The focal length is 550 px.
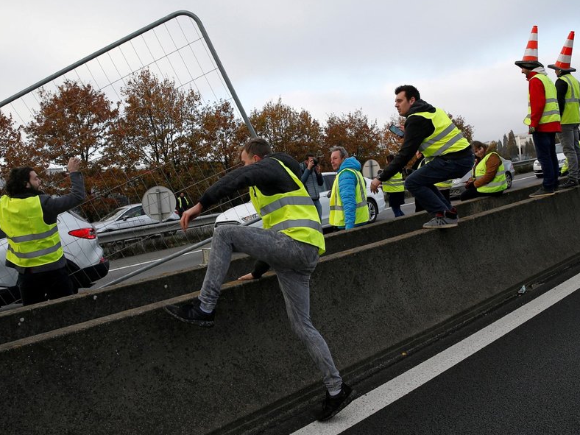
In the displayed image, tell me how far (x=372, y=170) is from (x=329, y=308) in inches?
842

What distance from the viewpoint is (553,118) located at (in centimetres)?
810

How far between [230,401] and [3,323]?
1.95 metres

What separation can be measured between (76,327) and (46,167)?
2480 mm

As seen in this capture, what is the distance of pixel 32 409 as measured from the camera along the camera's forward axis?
2.63 meters

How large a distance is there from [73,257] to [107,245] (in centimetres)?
38

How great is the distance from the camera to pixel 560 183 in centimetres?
837

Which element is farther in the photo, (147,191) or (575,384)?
(147,191)

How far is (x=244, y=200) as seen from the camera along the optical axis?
5287 mm

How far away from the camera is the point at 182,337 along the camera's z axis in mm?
3268

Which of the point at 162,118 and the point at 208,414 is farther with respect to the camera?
the point at 162,118

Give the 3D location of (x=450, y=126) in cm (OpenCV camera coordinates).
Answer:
(167, -95, 587)

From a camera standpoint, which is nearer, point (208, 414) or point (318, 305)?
point (208, 414)

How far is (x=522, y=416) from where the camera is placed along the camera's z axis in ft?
10.5

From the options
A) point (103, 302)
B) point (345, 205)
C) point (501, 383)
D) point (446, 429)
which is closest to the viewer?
point (446, 429)

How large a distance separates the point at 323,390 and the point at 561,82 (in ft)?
23.7

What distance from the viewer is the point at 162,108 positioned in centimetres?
502

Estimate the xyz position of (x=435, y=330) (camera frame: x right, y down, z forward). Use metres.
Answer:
(1.26, 0.98, 4.86)

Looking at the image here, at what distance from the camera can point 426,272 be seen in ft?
16.9

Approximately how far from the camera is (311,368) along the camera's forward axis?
3.89 metres

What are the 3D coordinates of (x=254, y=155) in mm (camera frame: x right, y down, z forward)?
(-241, -416, 3721)

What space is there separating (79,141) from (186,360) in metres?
2.54

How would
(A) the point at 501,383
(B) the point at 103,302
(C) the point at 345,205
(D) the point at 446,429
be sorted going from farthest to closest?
(C) the point at 345,205 → (B) the point at 103,302 → (A) the point at 501,383 → (D) the point at 446,429
